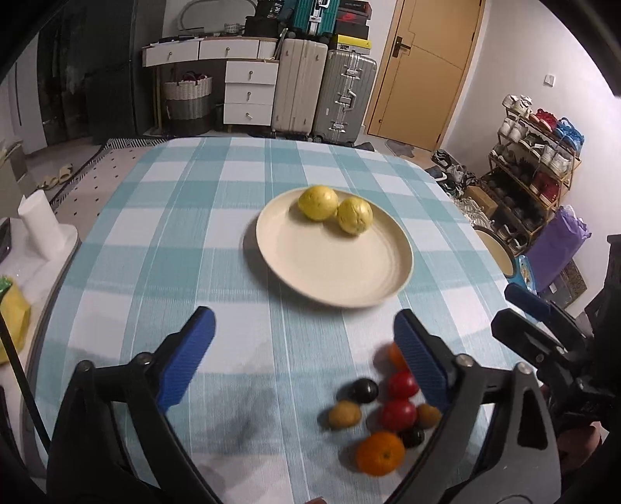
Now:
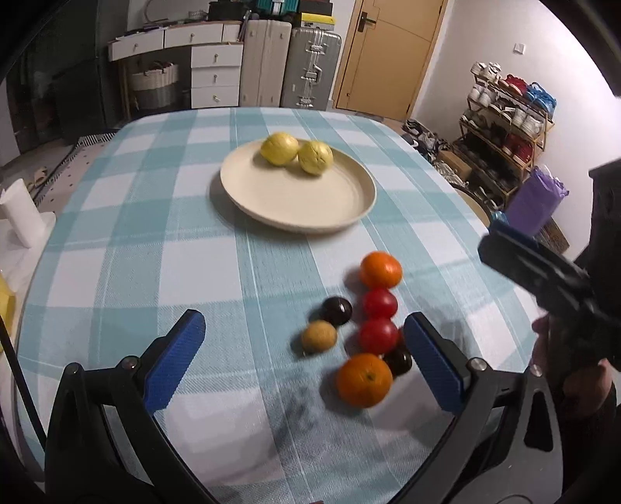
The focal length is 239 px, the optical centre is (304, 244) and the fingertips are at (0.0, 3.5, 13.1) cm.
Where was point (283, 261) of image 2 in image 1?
[317, 335]
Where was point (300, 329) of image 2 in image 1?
[328, 406]
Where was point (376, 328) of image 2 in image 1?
[397, 408]
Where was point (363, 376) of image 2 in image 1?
[380, 451]
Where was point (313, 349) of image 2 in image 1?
[338, 424]
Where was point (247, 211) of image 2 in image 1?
[284, 280]
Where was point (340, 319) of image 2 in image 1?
[366, 399]
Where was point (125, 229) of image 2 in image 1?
[152, 278]
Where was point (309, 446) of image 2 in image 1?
out of view
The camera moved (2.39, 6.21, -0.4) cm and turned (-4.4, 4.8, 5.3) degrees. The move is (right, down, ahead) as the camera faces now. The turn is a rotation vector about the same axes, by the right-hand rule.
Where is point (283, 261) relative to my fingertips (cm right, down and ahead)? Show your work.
In image 1: (317, 335)
Lens distortion: too large to triangulate
Depth ~ 26.5 cm
Right of the camera = (x - centre x) * depth / focal length = (283 - 304) * 26.5 / 239 = -2.3 cm
Down from the camera = (y - centre y) * depth / focal length = (261 - 244) * 26.5 / 239 = 1.9 cm
Offset = (right, down, depth) - fingertips = (-2.3, 1.9, 26.5) - (0.0, 3.5, 13.1) = (-2.3, -1.6, 13.4) cm
Between the fingers? no
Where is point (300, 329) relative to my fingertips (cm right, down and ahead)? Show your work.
In image 1: (328, 406)
Lens distortion: too large to triangulate
Depth ~ 21.7 cm
Right of the camera ~ -0.4 cm
Down from the camera ~ 8.1 cm
Offset = (right, down, depth) - fingertips = (-0.4, 8.1, 21.7) - (0.0, 3.5, 13.1) = (-0.4, 4.6, 8.6) cm
Between the fingers? no
